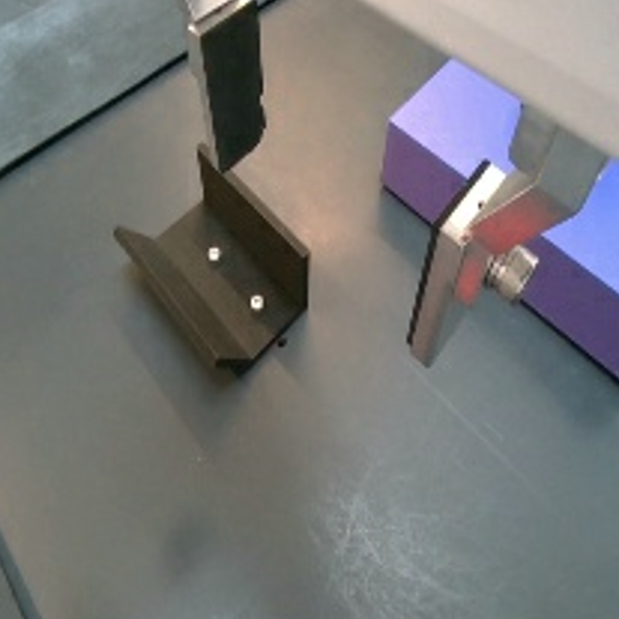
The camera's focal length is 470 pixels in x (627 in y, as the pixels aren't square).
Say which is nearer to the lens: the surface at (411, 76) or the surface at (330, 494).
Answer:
the surface at (330, 494)
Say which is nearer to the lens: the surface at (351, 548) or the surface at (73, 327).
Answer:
the surface at (351, 548)
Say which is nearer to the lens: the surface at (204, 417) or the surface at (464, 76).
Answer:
the surface at (204, 417)
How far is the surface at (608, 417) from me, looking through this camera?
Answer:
32.5 cm
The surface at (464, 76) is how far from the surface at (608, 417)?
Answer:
23.5 cm
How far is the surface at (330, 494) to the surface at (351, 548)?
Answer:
2.8 cm
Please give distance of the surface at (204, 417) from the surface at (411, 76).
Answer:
34.6 cm
